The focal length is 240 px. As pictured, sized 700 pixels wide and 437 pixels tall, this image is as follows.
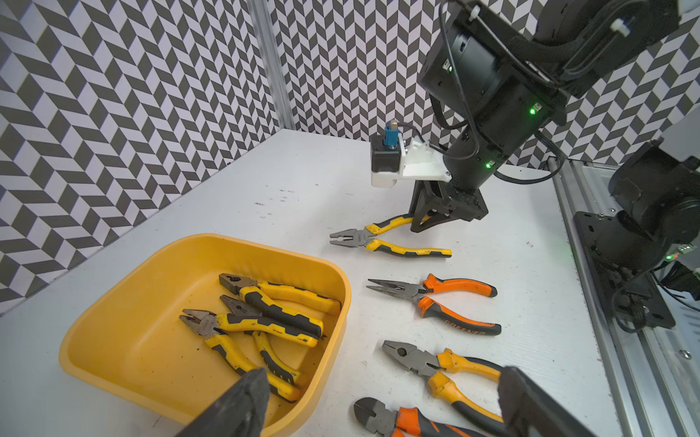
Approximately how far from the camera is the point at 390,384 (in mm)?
260

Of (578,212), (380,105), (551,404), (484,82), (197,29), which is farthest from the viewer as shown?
(380,105)

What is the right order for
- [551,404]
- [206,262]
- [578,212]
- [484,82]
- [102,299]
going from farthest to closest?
1. [578,212]
2. [206,262]
3. [102,299]
4. [484,82]
5. [551,404]

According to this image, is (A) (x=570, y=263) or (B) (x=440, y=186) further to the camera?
(A) (x=570, y=263)

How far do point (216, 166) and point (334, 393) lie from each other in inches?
21.00

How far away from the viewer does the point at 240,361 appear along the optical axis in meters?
0.27

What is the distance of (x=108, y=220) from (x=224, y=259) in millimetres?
242

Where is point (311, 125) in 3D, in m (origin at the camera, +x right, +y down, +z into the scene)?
(-0.162, -0.293, 0.731)

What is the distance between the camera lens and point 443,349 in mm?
285

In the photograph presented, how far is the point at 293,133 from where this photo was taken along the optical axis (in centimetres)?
69.0

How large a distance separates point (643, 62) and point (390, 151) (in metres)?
0.52

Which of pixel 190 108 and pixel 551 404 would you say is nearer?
pixel 551 404

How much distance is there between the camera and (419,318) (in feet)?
1.02

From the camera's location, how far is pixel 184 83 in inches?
18.37

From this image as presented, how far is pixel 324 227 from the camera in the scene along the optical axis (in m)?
0.43

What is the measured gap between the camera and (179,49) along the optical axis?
17.61 inches

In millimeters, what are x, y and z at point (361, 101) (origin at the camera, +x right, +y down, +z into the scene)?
(-10, -316, 640)

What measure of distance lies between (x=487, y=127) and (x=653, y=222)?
0.689ft

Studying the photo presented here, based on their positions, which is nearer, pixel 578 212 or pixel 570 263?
pixel 570 263

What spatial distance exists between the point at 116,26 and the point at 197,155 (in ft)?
0.68

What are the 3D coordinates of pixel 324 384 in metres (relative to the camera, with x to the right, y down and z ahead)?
(-0.041, 0.141, 0.239)

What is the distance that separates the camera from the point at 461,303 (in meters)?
0.32

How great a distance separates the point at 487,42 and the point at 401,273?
10.34 inches
